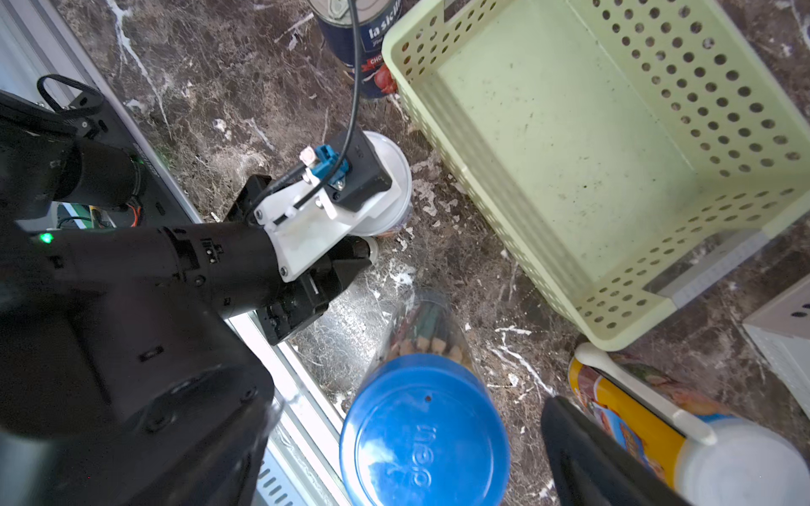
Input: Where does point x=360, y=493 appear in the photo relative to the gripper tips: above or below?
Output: below
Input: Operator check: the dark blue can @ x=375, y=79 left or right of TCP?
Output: left
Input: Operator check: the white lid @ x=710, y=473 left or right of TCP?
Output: right
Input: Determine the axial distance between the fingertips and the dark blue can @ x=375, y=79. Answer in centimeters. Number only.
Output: 25
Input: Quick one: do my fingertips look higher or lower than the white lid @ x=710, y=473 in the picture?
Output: higher
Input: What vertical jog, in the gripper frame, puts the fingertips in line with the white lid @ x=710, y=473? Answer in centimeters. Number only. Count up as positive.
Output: -9
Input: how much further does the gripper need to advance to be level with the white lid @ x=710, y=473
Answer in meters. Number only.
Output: 0.03
